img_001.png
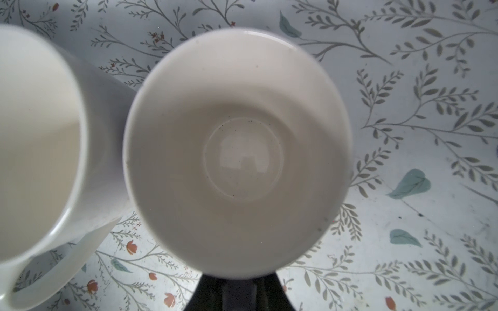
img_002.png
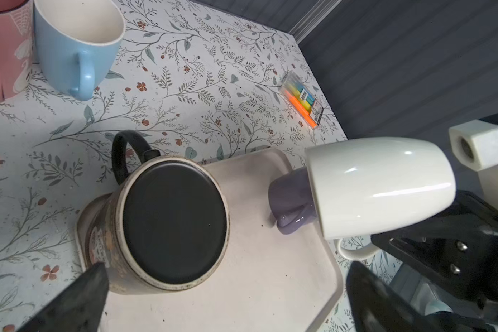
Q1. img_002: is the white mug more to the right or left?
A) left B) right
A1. B)

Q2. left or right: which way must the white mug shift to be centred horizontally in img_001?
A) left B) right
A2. B)

